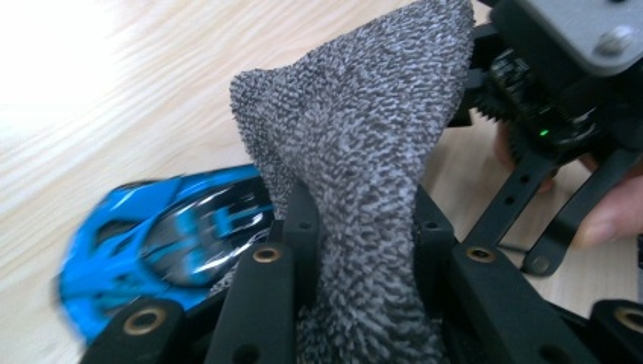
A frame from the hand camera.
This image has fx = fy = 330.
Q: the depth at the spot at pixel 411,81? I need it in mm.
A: 83 millimetres
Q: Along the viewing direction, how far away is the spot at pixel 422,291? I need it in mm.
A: 74 millimetres
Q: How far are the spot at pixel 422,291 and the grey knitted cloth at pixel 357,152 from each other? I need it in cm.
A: 3.5 centimetres
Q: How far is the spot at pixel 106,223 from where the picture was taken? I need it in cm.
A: 13.0 centimetres
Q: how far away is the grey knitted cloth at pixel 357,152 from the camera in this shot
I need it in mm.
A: 77 millimetres
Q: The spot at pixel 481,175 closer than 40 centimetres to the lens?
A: Yes
